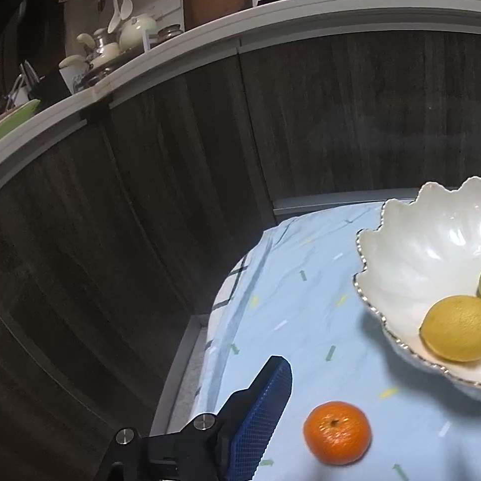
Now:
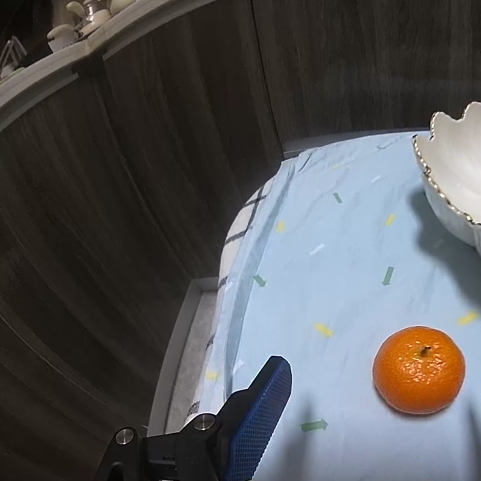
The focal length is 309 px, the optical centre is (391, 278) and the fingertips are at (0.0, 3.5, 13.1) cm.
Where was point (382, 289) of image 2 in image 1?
[324, 364]
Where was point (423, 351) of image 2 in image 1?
[332, 423]
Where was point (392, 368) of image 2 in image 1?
[311, 431]
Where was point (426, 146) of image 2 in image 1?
[372, 237]
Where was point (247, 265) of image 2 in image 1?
[226, 334]
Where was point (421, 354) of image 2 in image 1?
[331, 425]
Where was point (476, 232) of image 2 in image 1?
[385, 335]
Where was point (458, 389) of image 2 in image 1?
[362, 449]
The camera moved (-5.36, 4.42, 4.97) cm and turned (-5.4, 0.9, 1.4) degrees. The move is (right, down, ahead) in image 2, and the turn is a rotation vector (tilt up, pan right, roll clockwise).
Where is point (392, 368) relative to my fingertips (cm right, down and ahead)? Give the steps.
Match in image 1: (311, 431)
Lens distortion: too large to triangulate
Depth by eye ≈ 13.9 cm
Right of the camera ≈ 0.0 cm
Down from the camera ≈ 4.2 cm
Offset = (right, down, depth) − fingertips = (0.0, 4.2, 13.9) − (0.0, 3.5, 13.1) = (0.0, 0.7, 0.8) cm
Between the fingers? maybe
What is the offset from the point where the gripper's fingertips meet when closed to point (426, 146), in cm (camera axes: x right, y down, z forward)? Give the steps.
Match in image 1: (372, 237)
Lens distortion: too large to triangulate
Depth by eye ≈ 23.2 cm
Right of the camera ≈ 2.8 cm
Down from the camera ≈ -10.7 cm
Offset = (right, down, depth) − fingertips = (2.8, -10.7, 23.2) − (0.0, 3.5, 13.1) = (2.8, -14.2, 10.1) cm
Between the fingers? no
